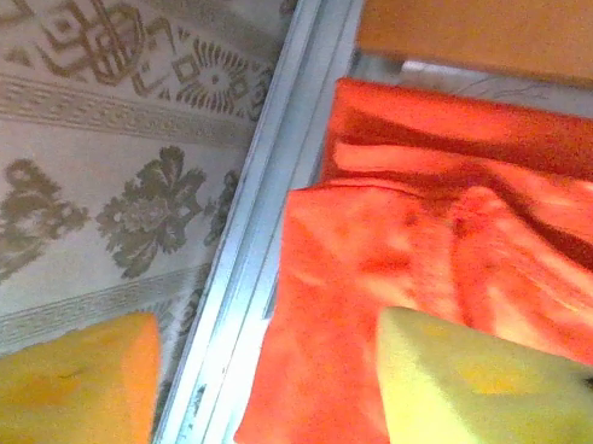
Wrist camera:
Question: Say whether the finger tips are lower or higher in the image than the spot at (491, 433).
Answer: In the image, the finger tips appear higher than the spot at (491, 433).

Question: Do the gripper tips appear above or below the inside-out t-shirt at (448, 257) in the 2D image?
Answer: In the 2D image, the gripper tips are below the inside-out t-shirt at (448, 257).

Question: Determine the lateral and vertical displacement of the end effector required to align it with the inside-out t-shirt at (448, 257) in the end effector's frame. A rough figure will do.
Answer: Shift 6 cm to the right and 2 cm down.

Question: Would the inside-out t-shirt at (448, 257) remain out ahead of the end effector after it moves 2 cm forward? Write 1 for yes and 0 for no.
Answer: 1

